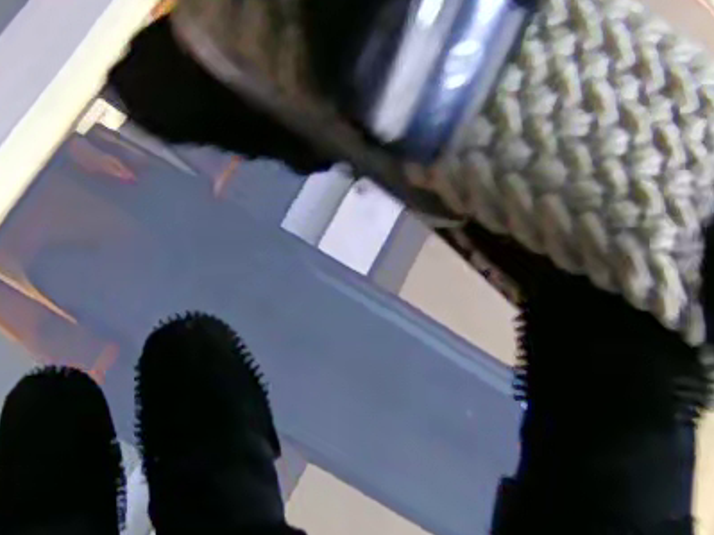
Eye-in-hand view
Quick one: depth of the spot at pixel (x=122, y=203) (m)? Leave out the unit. 0.422
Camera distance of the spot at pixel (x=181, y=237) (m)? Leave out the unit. 0.424
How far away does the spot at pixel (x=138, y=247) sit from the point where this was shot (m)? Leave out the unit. 0.416
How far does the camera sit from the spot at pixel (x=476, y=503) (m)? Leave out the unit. 0.421
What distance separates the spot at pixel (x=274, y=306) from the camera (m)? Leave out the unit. 0.425
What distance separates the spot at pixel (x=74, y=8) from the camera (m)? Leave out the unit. 0.452
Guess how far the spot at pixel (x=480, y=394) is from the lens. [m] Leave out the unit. 0.440
